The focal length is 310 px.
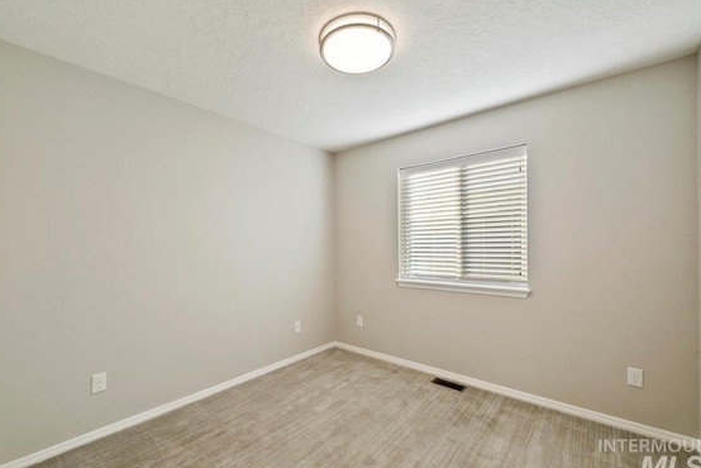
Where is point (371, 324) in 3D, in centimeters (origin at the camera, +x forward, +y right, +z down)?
(356, 24, 105)

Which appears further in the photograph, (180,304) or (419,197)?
(419,197)

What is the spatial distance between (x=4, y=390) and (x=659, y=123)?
14.0 ft

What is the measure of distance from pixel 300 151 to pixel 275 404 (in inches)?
101

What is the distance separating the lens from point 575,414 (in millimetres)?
2263

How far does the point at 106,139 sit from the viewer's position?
7.12 feet

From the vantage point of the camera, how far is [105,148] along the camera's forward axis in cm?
216

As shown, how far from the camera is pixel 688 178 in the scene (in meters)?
1.96

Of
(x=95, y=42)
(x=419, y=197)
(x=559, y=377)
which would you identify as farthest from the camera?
(x=419, y=197)

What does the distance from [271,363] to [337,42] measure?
9.36 feet

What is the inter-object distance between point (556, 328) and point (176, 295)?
2.99 m

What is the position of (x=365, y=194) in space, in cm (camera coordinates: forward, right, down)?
(368, 17, -46)

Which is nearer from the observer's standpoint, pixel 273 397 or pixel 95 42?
pixel 95 42

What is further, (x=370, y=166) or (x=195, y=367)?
(x=370, y=166)

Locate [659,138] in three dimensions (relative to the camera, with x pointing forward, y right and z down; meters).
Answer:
(2.05, 1.99, -0.61)

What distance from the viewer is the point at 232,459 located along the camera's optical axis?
1819 millimetres

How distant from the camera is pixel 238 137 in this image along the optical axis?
2956mm

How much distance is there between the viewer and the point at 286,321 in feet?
10.9

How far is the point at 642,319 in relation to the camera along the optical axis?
206 centimetres

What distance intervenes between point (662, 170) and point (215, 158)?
10.8ft

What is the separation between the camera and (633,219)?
211 centimetres

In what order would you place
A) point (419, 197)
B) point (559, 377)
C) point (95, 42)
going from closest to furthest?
point (95, 42)
point (559, 377)
point (419, 197)

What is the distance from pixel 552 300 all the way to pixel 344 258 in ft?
7.18
